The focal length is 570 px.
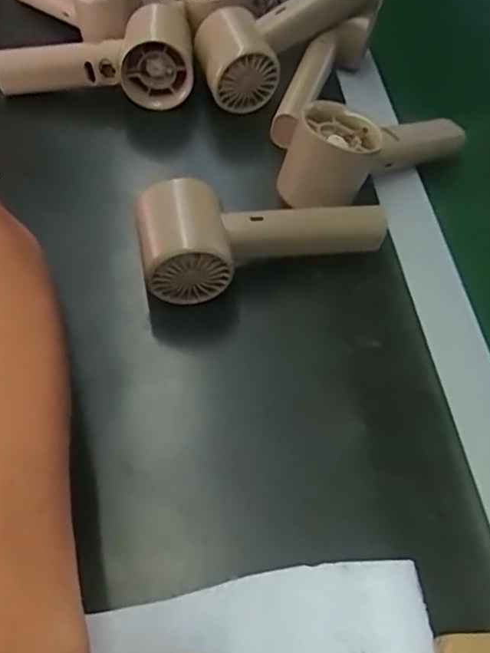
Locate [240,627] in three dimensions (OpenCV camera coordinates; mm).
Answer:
(-2, 142, 257)

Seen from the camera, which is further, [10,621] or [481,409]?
[481,409]

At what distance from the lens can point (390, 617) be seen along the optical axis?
26.1cm

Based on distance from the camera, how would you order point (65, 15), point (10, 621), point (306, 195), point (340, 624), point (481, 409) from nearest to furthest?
point (10, 621) < point (340, 624) < point (481, 409) < point (306, 195) < point (65, 15)

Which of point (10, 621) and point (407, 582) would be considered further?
point (407, 582)

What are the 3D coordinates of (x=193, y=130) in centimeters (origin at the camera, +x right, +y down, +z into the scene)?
(-4.3, -16.0, 48.0)

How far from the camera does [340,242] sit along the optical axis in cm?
38.2

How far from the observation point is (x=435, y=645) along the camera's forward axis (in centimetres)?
25.4

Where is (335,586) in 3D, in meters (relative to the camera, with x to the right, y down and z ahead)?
(0.044, 0.125, 0.267)

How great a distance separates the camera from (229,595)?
264mm

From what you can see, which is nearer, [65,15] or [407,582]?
[407,582]

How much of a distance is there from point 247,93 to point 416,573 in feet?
1.22

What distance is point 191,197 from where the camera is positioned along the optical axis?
361 mm

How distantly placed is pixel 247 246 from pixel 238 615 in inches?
8.48

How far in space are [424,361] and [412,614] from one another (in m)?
0.15

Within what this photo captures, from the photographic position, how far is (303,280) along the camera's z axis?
0.38 metres

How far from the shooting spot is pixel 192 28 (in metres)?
0.49

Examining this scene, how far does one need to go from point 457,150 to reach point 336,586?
341 mm

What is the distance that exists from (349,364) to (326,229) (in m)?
0.09

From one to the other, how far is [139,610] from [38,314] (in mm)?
148

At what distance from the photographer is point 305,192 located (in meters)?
0.41

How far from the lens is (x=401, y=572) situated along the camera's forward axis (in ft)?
0.89

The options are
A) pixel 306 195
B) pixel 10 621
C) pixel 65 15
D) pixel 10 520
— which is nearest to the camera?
pixel 10 621
